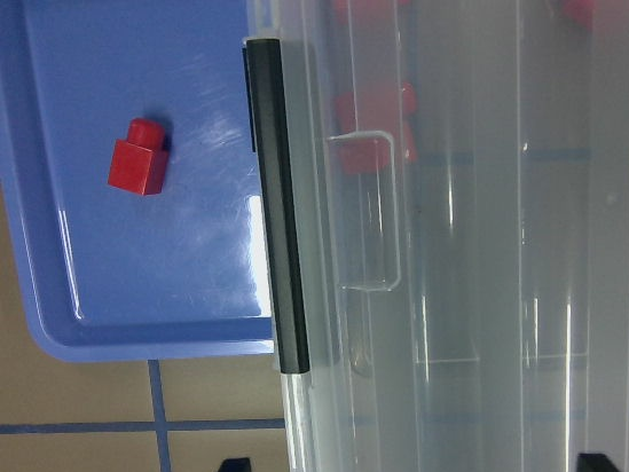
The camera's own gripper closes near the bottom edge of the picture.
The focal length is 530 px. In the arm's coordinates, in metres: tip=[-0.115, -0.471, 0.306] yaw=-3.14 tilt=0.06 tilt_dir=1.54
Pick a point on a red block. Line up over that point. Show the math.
Red block: at (139, 157)
Spot straight below the gripper: (387, 286)
Gap right in the image ≈ -0.188 m
Gap up in the image ≈ 0.110 m
Image right, in the arm's axes = (cos(yaw), sin(yaw)) = (cos(-3.14), sin(-3.14)) = (-1.000, -0.002)
Image up, in the arm's axes = (-sin(yaw), cos(yaw)) = (0.002, -1.000)
Move = gap right * image right + gap up * image up = -0.188 * (-1.000, -0.002) + 0.110 * (0.002, -1.000) = (0.188, -0.110) m
Goal = tip + move = (-0.115, -0.471) + (0.188, -0.110) = (0.073, -0.581) m
Length of the move = sqrt(0.188^2 + (-0.110)^2) = 0.218 m
Lined up before the move (within 0.02 m)? 0.218 >= 0.02, so no
